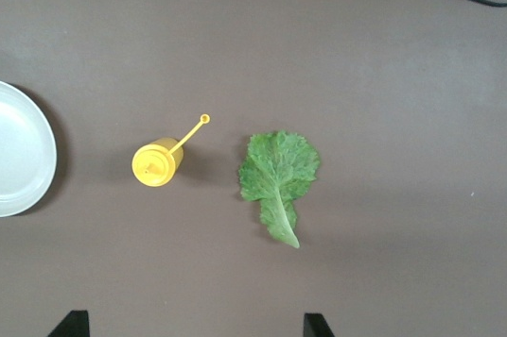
- Someone faces the lens and wants the yellow squeeze bottle at 155,163. Starting from the leaf, which way should they reach, their left or right?
- right
- Sweeping a sheet leftward across the whole view, which ends up covered first: the leaf or the yellow squeeze bottle at 155,163?
- the leaf
